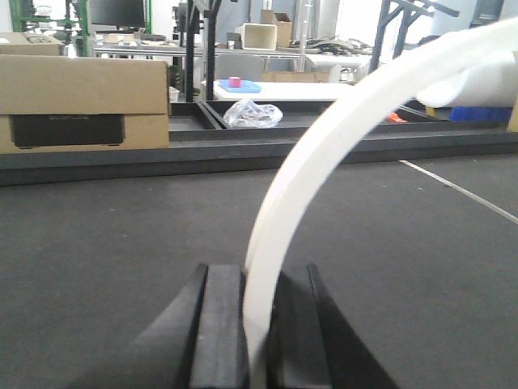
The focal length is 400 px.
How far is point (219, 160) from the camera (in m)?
1.046
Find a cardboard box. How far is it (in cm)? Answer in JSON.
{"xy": [81, 101], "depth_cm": 91.2}
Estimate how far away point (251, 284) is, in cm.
9.7
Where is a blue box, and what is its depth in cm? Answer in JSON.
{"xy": [469, 113], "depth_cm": 169.9}
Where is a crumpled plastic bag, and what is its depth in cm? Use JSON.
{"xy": [252, 114], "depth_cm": 177.6}
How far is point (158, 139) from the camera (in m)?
0.998
